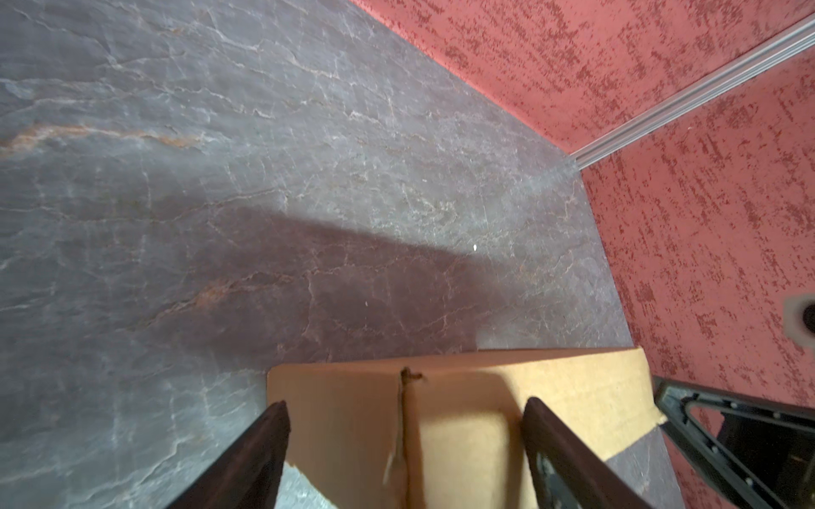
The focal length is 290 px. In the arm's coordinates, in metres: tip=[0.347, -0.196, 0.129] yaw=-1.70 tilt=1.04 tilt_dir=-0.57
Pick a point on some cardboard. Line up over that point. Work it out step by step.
Cardboard: pixel (406, 430)
Going straight down, the gripper lands at: (402, 418)
Gap right in the picture: about -0.012 m
Gap up in the picture: about -0.002 m
Picture right, in the arm's axes = (cos(yaw), sin(yaw)) = (cos(-1.70), sin(-1.70)) = (-0.129, -0.992)
Picture up, in the arm's axes = (-sin(yaw), cos(yaw)) = (0.992, -0.129)
Move = gap right * picture right + gap up * picture up = -0.012 * (-0.129, -0.992) + (-0.002) * (0.992, -0.129) = (0.000, 0.012) m
Goal = tip + move = (0.347, -0.196) + (0.000, 0.012) = (0.347, -0.184) m
Length of the move = sqrt(0.000^2 + 0.012^2) = 0.012 m
Lined up to begin with (within 0.02 m)? 0.012 < 0.02, so yes
